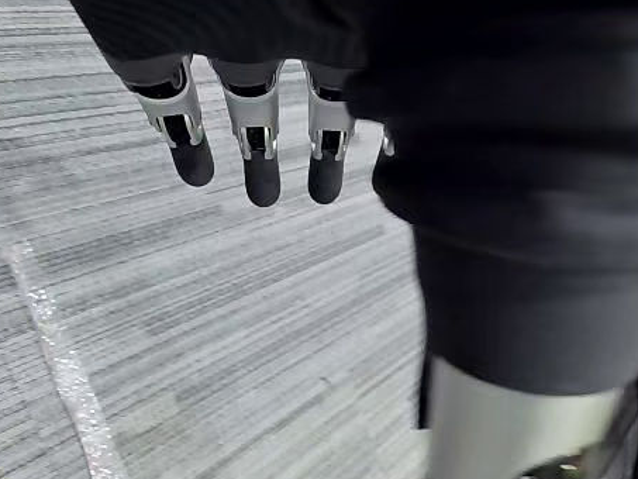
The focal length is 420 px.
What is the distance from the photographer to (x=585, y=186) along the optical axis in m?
0.046

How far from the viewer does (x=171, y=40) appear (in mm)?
80

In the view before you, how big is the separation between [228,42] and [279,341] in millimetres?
682

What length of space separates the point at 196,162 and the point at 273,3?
122mm

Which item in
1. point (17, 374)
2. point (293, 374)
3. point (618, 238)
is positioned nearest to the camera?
point (618, 238)

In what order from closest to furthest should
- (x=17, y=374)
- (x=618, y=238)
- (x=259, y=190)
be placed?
(x=618, y=238) < (x=259, y=190) < (x=17, y=374)

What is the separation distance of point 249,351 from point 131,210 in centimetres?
27.9

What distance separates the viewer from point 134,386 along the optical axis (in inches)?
23.30

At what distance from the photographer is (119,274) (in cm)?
60.7

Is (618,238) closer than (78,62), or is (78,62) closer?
(618,238)

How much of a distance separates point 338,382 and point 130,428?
0.352 metres

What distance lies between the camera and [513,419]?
67mm

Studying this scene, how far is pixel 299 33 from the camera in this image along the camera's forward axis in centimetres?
6.9

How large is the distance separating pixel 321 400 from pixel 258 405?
0.126 metres

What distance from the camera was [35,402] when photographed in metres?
0.533

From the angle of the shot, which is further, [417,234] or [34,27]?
[34,27]

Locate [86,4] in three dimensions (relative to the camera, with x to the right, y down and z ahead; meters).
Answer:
(-0.038, -0.039, 0.074)

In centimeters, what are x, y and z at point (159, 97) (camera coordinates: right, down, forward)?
(-4.6, -4.1, 12.8)

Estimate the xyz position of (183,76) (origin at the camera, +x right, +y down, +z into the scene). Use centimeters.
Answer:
(-3.7, -4.5, 12.2)

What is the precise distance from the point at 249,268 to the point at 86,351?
258mm

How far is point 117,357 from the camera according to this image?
588mm

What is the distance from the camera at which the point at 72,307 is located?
1.873 feet
